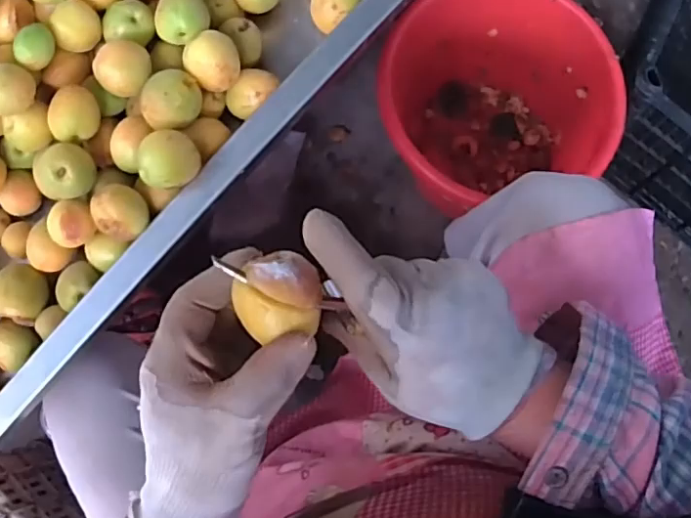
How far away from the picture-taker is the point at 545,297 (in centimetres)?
42.1

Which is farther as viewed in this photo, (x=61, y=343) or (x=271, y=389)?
(x=61, y=343)

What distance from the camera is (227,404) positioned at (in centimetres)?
26.7

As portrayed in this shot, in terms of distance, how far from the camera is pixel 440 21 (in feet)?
2.318

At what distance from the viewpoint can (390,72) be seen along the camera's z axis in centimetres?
66.4

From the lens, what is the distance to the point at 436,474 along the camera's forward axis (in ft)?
1.240

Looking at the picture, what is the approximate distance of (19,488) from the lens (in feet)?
2.289

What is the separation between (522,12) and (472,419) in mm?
573

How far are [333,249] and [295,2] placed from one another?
334mm

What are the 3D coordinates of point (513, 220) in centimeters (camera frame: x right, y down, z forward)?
(13.8, -2.9, 47.9)

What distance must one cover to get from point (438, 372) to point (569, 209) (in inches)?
7.67

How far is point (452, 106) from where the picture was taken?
907 millimetres

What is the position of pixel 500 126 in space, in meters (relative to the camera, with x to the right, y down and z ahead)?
(0.244, -0.199, 0.894)

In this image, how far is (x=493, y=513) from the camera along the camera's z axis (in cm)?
33.5

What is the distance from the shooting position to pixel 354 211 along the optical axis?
884 millimetres

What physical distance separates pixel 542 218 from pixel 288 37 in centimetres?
27.7

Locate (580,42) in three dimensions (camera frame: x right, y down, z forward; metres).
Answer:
(0.301, -0.257, 0.670)

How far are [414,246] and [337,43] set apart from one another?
18.18 inches

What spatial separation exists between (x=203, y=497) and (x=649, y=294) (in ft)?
1.204
